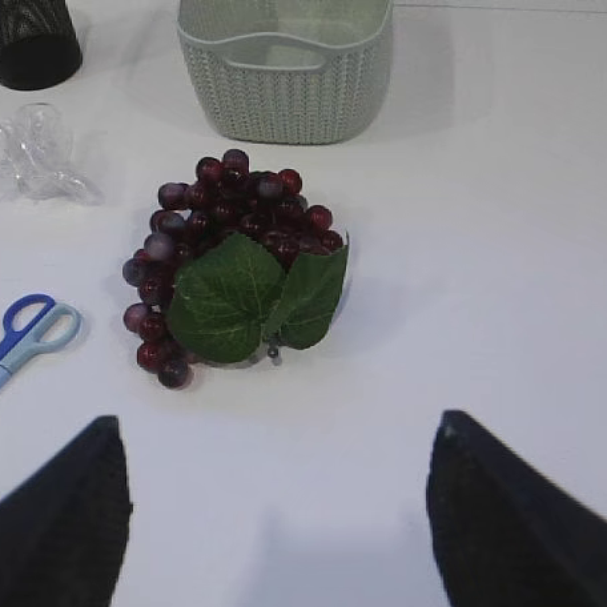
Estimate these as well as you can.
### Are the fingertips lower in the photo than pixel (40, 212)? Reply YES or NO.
YES

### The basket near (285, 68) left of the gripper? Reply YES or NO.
NO

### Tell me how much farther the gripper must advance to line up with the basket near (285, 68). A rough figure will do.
Around 37 cm

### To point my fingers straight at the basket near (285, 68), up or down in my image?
Up

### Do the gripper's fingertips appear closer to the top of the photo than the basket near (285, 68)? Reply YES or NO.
NO

